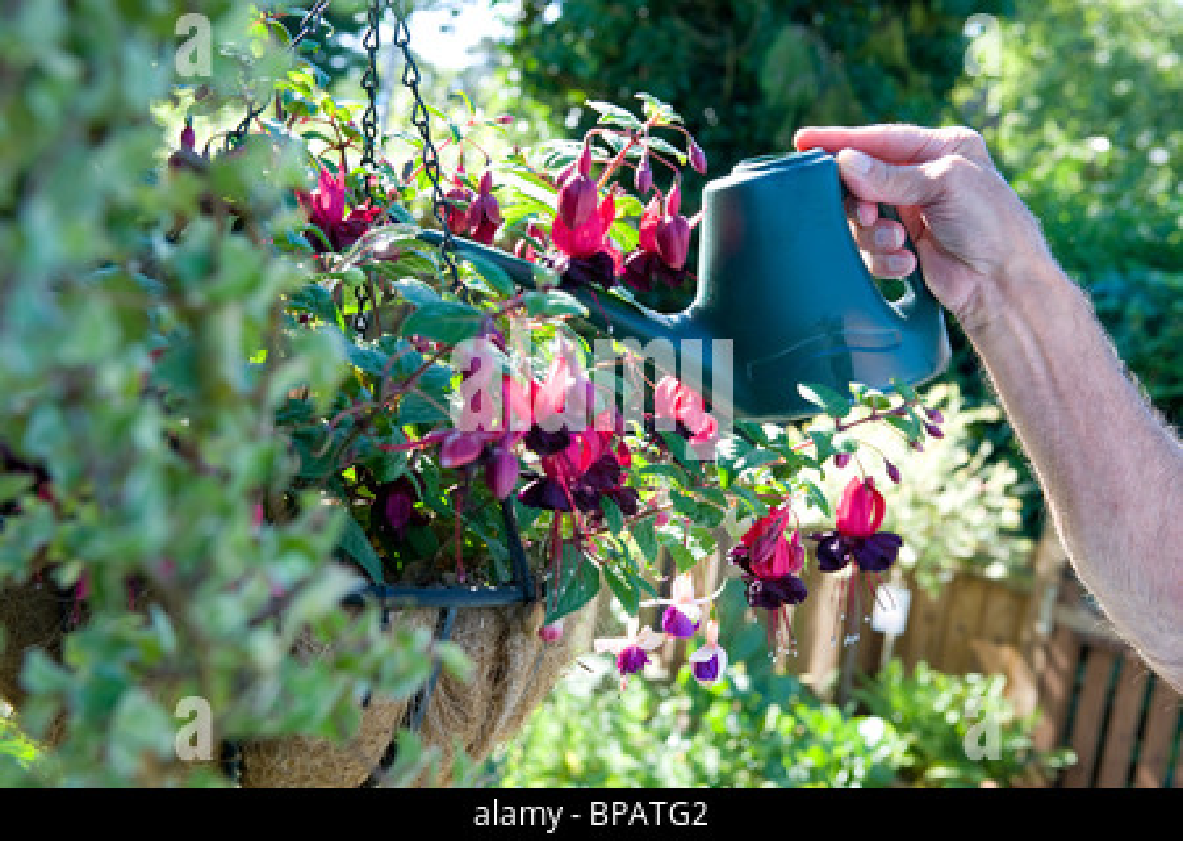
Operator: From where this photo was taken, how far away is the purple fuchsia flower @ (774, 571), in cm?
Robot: roughly 109.6 cm
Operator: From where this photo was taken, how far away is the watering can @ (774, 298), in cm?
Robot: roughly 112.5 cm
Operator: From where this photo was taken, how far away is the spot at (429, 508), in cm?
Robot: roughly 106.4 cm
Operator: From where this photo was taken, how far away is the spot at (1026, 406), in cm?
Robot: roughly 141.1 cm
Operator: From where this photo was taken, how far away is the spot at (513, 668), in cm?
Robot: roughly 103.0 cm
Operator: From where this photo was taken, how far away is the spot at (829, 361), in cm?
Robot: roughly 112.6 cm
